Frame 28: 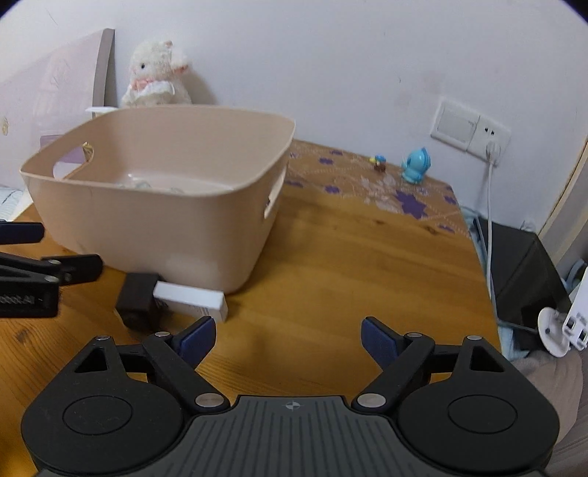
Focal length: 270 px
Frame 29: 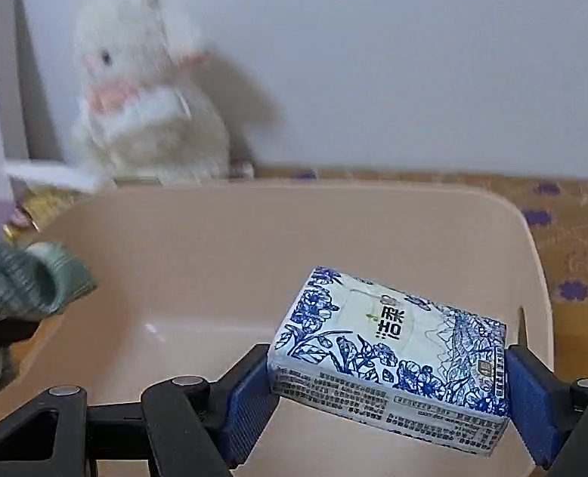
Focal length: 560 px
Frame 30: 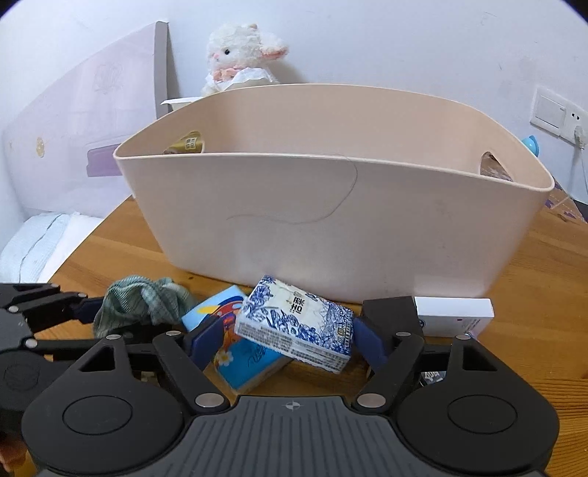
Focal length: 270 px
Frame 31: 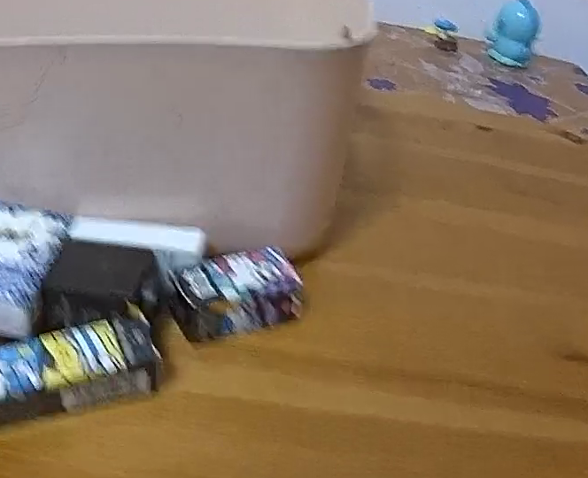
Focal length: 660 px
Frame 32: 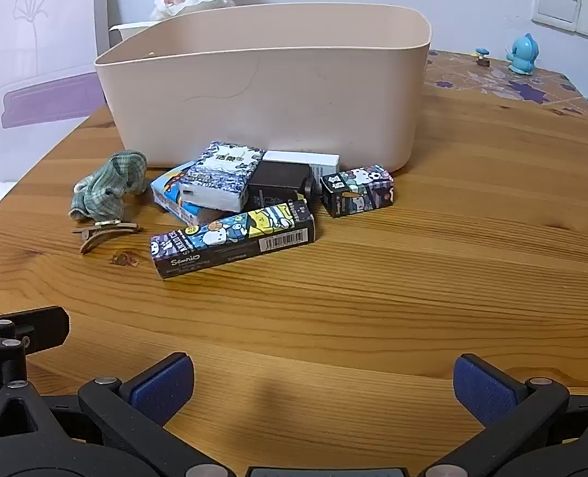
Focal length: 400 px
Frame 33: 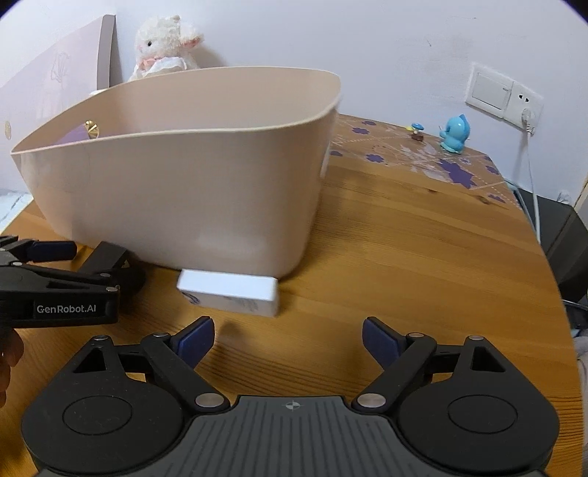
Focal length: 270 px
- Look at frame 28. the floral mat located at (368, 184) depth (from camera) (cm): 44.2
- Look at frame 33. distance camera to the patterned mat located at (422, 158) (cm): 36.3
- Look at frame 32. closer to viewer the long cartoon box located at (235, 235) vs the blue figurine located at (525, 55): long cartoon box
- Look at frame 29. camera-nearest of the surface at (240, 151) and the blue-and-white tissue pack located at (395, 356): blue-and-white tissue pack located at (395, 356)
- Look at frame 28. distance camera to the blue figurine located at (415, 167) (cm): 45.2
